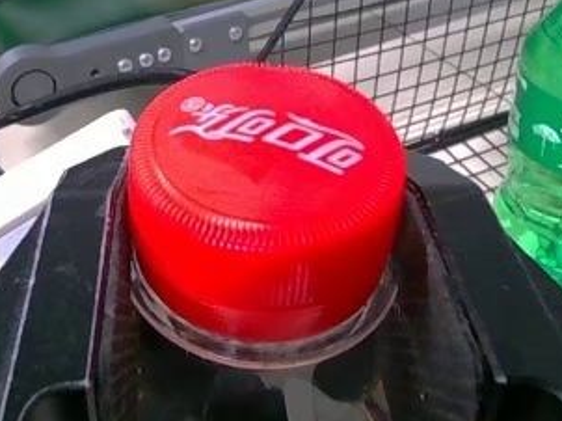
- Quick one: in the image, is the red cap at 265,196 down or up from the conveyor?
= down
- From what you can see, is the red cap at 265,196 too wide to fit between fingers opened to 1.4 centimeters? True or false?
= true
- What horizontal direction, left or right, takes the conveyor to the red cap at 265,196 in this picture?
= right
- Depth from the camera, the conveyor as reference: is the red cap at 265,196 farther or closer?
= closer
